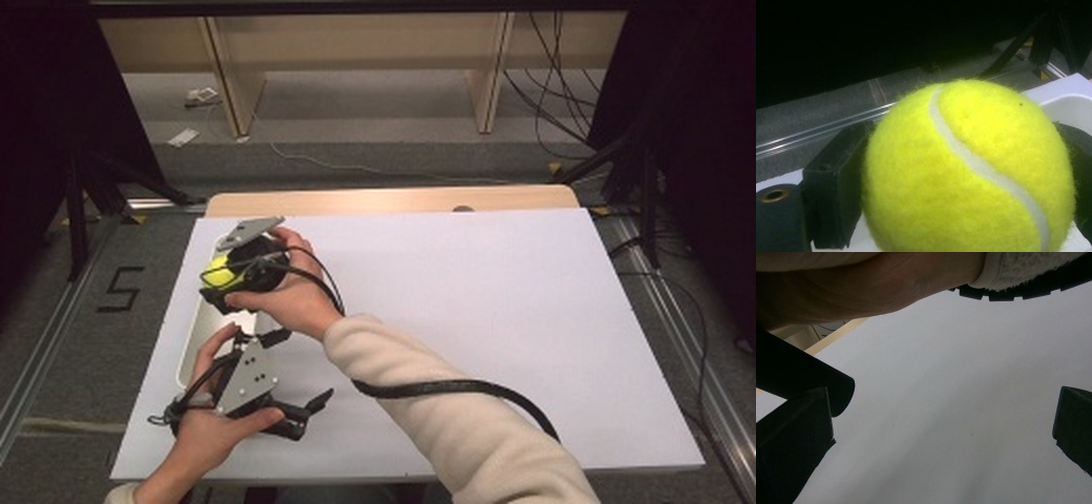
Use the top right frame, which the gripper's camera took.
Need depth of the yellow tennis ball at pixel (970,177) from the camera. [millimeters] approximately 62mm
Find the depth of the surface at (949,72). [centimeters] approximately 143.5cm
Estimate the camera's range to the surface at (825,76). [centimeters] approximately 108.4cm
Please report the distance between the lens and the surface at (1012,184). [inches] approximately 2.4in
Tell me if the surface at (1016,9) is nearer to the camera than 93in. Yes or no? yes
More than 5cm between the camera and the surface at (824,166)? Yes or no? yes
